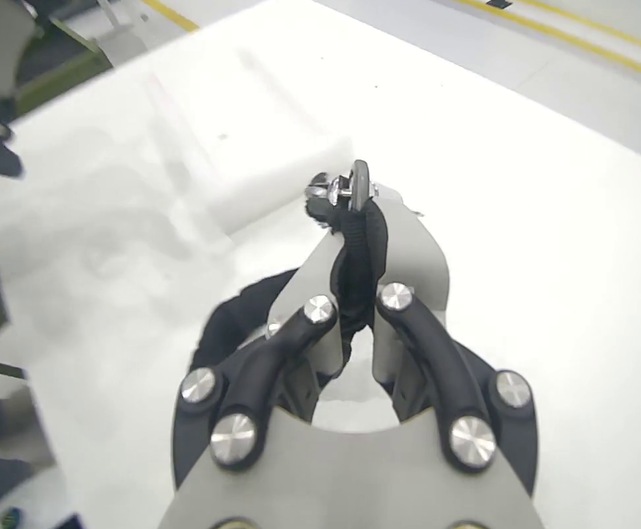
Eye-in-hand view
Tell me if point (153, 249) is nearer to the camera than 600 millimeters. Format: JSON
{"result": true}
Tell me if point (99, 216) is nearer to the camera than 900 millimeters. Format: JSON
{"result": true}
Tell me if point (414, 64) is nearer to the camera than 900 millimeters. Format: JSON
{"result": true}
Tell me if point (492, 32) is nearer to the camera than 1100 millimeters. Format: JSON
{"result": false}
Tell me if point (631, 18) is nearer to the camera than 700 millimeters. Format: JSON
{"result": false}
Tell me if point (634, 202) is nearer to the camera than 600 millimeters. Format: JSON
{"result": true}
